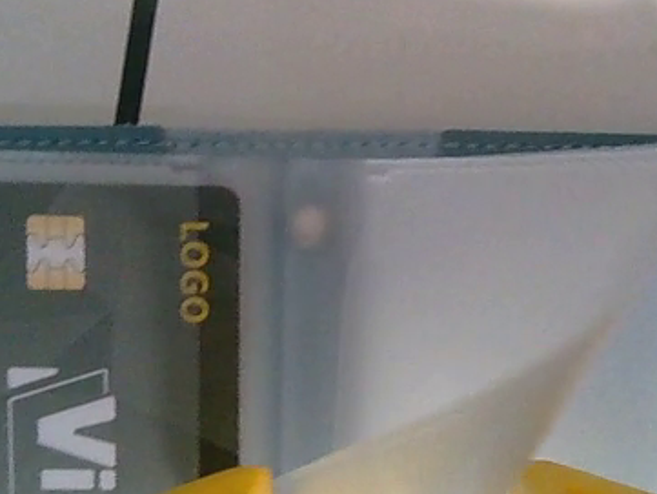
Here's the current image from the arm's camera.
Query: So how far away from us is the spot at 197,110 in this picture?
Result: roughly 11.7 centimeters
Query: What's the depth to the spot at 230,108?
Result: roughly 11.7 centimeters
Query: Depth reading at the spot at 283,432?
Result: roughly 11.6 centimeters
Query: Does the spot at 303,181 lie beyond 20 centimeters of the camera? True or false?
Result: false
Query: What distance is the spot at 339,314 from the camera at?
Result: roughly 11.4 centimeters
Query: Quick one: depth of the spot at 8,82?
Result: roughly 11.8 centimeters
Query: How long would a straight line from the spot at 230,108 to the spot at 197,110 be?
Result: roughly 0.5 centimeters
